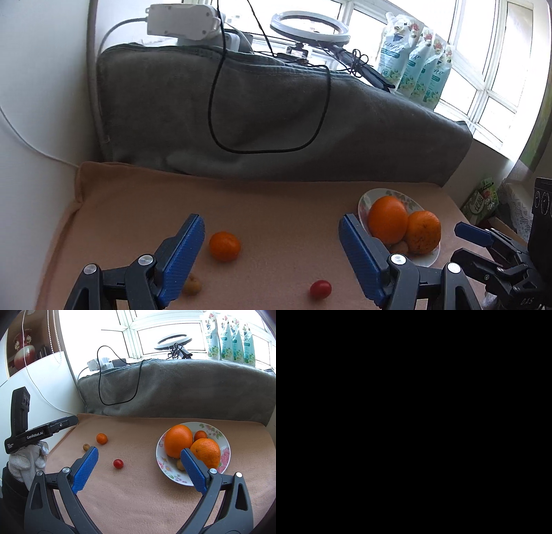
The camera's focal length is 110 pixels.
The distance from the camera to the spot at pixel [193, 404] exceeds that to the small mandarin near [199, 435] by 55 mm.
The distance between the lens and the floral plate near [224, 446] is 180 mm.
The estimated depth of the spot at pixel [99, 425] from the camera is 423 mm.
From where the picture was taken, the spot at pixel [145, 333] is about 806 mm away.
The floral plate near [224, 446] and the spot at pixel [99, 425] sit about 437 mm from each other.
The distance of the spot at pixel [145, 333] from the small mandarin near [199, 435] is about 1073 mm.
The spot at pixel [86, 492] and the spot at pixel [101, 495] are 46 mm apart.
Depth comparison of the spot at pixel [178, 409] and the spot at pixel [86, 492]: the farther is the spot at pixel [178, 409].
